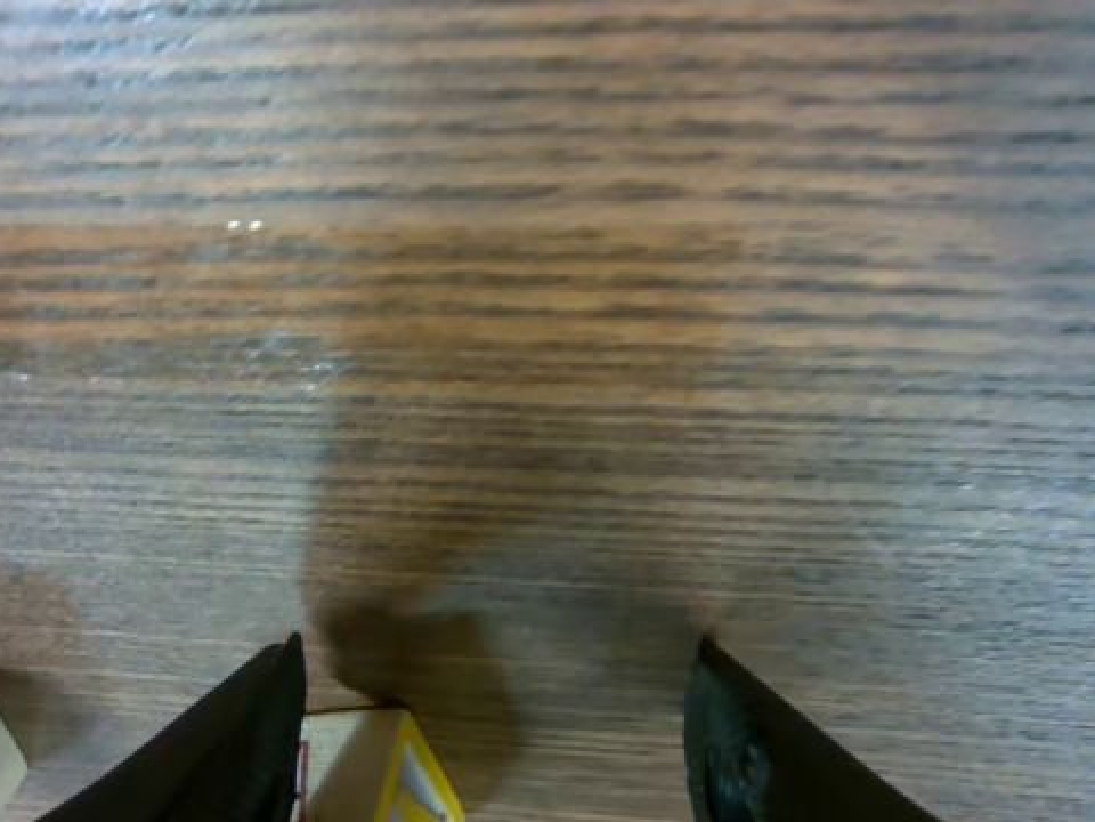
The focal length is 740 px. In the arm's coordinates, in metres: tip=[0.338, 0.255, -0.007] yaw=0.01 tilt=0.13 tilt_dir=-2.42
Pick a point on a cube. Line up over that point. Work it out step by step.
Cube: pixel (368, 768)
Going straight down, the gripper lands at: (496, 654)
Gap right in the image ~ -0.016 m
Gap up in the image ~ -0.014 m
Image right, in the arm's axes = (cos(yaw), sin(yaw)) = (cos(0.01), sin(0.01)) = (1.000, 0.010)
Image up, in the arm's axes = (-sin(yaw), cos(yaw)) = (-0.010, 1.000)
Move = gap right * image right + gap up * image up = -0.016 * (1.000, 0.010) + (-0.014) * (-0.010, 1.000) = (-0.016, -0.014) m
Target = tip + move = (0.338, 0.255) + (-0.016, -0.014) = (0.322, 0.241) m
Length of the move = sqrt((-0.016)**2 + (-0.014)**2) = 0.021 m
Lined up to begin with (within 0.02 m)? 0.021 >= 0.02, so no
